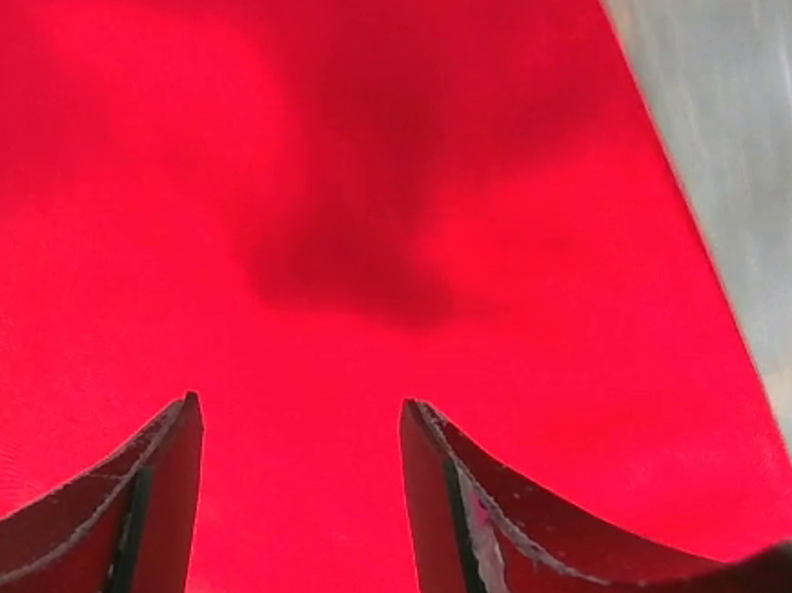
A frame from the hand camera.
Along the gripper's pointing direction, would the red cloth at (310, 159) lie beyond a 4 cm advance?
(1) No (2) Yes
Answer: 2
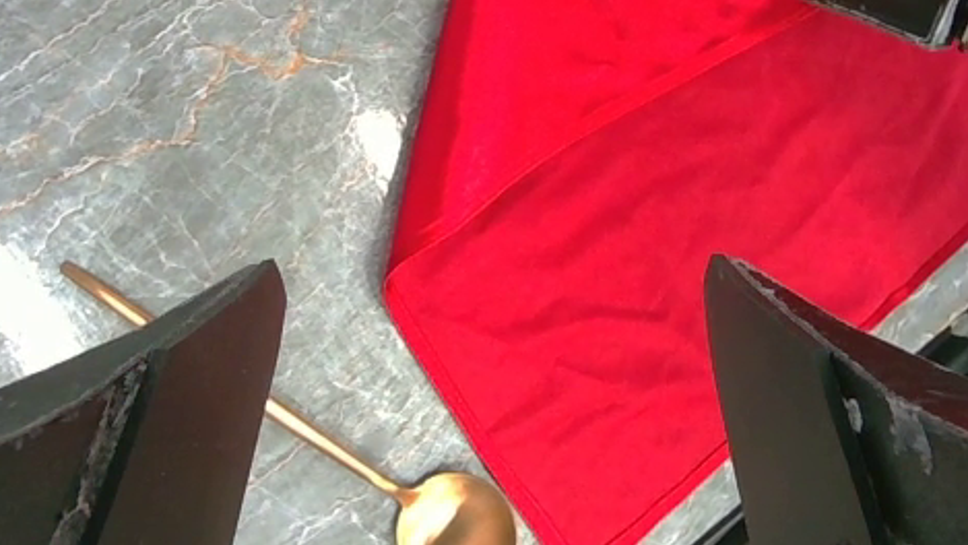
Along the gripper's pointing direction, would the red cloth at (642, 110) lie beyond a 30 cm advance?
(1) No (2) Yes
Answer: 1
